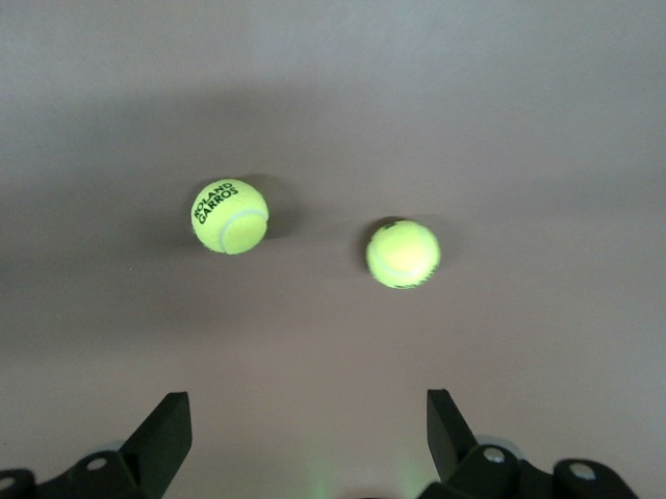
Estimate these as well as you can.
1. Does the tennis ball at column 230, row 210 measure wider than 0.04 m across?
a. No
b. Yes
b. Yes
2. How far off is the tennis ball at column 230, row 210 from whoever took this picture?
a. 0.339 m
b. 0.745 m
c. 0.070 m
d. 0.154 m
a. 0.339 m
